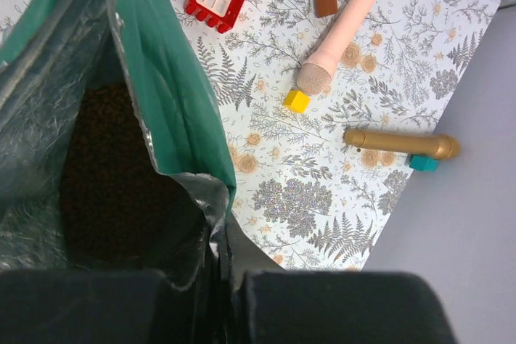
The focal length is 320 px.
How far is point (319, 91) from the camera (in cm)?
46.3
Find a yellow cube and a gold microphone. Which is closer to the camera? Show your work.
Yellow cube: pixel (297, 100), depth ~ 46.4 cm
Gold microphone: pixel (436, 146), depth ~ 55.5 cm
Compare the depths: 46.4 < 55.5
Closer: yellow cube
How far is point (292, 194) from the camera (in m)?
0.530
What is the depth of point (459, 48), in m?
0.568
